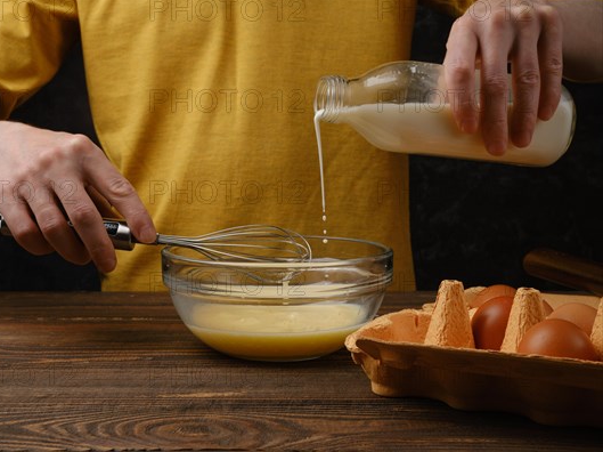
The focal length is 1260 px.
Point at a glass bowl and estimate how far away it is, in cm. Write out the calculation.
Location: (280, 298)
Endpoints: (176, 305), (390, 282)
Size in pixels = sqrt((390 - 176)^2 + (305 - 282)^2) = 215 px
True size: about 16.8 cm
Depth = focal length * true size / size in pixels = 1260 * 16.8 / 215 = 98.5 cm
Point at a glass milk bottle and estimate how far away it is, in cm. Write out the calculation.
Location: (428, 116)
Endpoints: (316, 94), (569, 144)
Size in pixels = sqrt((569 - 316)^2 + (144 - 94)^2) = 258 px
True size: about 21.4 cm
Depth = focal length * true size / size in pixels = 1260 * 21.4 / 258 = 104.5 cm
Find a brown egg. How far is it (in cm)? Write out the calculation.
Location: (557, 340)
Endpoints: (523, 337), (593, 345)
Size in pixels = sqrt((593 - 523)^2 + (345 - 337)^2) = 70 px
True size: about 4.6 cm
Depth = focal length * true size / size in pixels = 1260 * 4.6 / 70 = 82.8 cm
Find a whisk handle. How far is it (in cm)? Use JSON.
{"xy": [1, 226], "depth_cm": 109.9}
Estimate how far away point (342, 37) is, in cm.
135.4
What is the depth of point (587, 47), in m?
1.234
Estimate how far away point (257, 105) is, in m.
1.353
